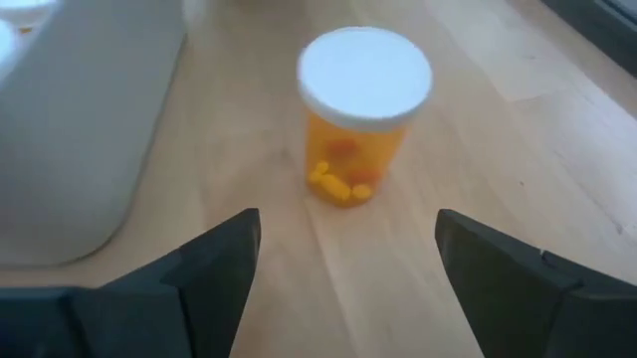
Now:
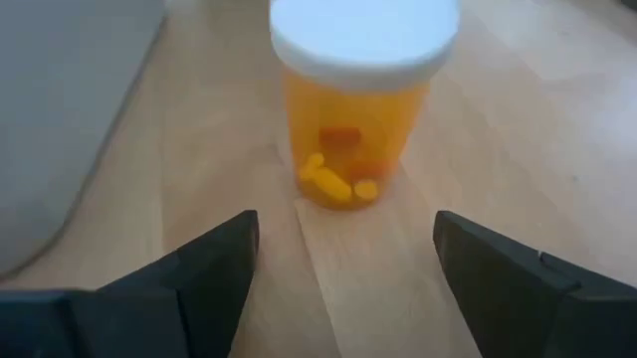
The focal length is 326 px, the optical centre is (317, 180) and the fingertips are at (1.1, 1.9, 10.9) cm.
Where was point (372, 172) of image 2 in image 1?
[367, 178]
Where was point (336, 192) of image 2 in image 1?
[338, 193]
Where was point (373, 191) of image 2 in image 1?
[367, 192]
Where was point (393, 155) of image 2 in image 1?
[383, 167]
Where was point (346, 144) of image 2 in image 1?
[347, 155]
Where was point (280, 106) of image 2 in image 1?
[295, 124]
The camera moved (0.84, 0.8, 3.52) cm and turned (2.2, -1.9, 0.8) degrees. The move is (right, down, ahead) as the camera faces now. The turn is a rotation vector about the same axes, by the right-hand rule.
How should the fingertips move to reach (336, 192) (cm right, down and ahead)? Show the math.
In image 1: (338, 193)
Lens distortion: small
Corrected for the turn = (338, 193) rotated by (-2.2, 1.9, -0.8) degrees = (349, 205)
Shift in x = 349 - 336 = 13 px
Pixels from centre = 349 - 317 = 32 px
Depth = (focal length · move right - pixels from centre · move ahead) / shift = (326 · 0.84 - 32 · 3.52) / 13 = (273.84 - 112.64) / 13 = 161.2 / 13 = 12.4 cm
Right of the camera = (x - centre x) · depth / focal length = (336 - 317) · 12.4 / 326 = 0.7 cm
Down from the camera = (y - centre y) · depth / focal length = (192 - 180) · 12.4 / 326 = 0.5 cm
From the fingertips = (right, down, depth) - fingertips = (0.7, 0.5, 12.4) - (1.1, 1.9, 10.9) = (-0.4, -1.4, 1.5) cm
Would the fingertips close on that exact spot? no
